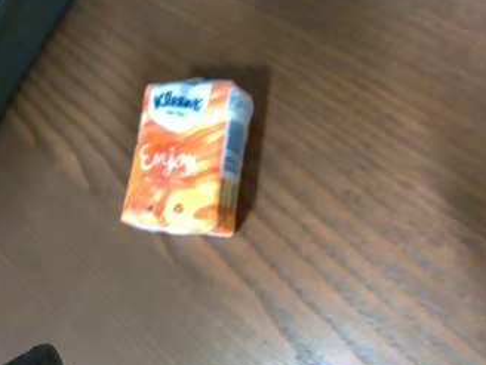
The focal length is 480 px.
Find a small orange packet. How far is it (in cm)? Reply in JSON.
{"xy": [181, 196], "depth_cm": 22.7}
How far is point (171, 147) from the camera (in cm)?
23.5
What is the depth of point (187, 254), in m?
0.254
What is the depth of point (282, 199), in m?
0.239
